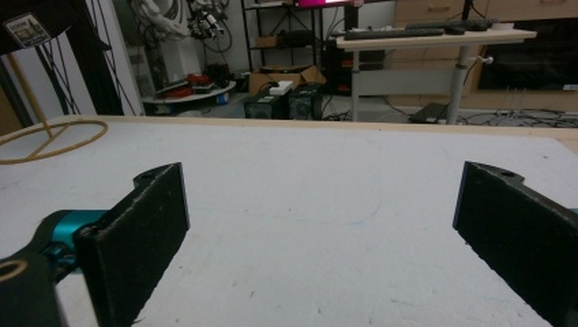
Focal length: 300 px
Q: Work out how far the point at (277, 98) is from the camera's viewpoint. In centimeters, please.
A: Approximately 162.1 centimeters.
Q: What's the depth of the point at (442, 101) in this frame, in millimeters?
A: Approximately 2336 millimeters.
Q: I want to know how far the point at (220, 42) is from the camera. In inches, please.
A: Approximately 128.9 inches.
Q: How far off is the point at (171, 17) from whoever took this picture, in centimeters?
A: Approximately 263.2 centimeters.
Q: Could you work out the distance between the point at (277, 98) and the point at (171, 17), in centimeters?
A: Approximately 170.7 centimeters.
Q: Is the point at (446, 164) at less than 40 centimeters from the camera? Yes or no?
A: Yes.
